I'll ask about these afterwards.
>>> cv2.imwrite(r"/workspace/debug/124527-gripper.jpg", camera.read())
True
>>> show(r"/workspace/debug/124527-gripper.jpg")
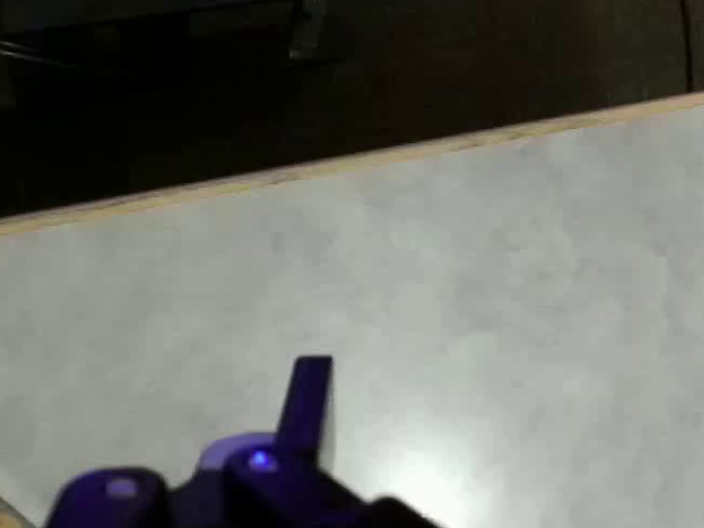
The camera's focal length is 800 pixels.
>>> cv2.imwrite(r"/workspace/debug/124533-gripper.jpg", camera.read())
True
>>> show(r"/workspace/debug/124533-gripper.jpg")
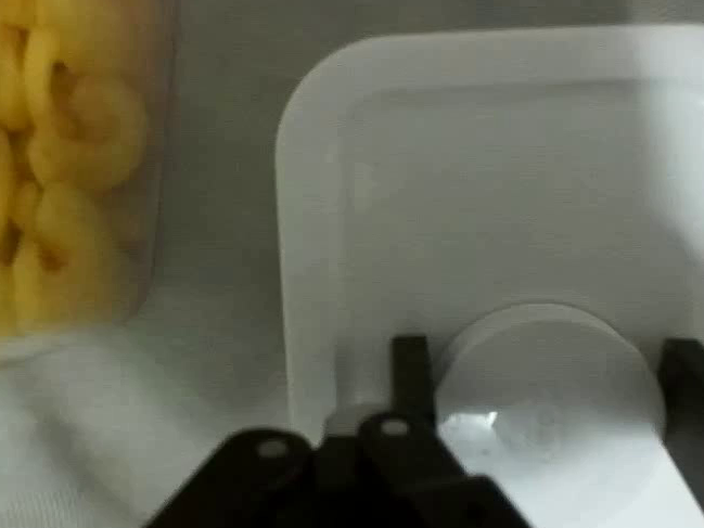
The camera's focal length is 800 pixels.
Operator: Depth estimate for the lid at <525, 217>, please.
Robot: 0.16m
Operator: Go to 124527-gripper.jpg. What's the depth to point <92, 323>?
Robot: 0.58m
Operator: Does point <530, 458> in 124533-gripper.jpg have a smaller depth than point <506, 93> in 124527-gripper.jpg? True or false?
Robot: true
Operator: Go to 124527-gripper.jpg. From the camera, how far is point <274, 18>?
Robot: 1.36m
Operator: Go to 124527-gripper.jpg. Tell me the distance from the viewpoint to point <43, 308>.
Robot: 0.58m
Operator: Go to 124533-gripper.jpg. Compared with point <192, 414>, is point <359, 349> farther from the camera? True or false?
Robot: false
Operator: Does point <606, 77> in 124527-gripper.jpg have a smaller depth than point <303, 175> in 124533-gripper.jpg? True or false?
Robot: false
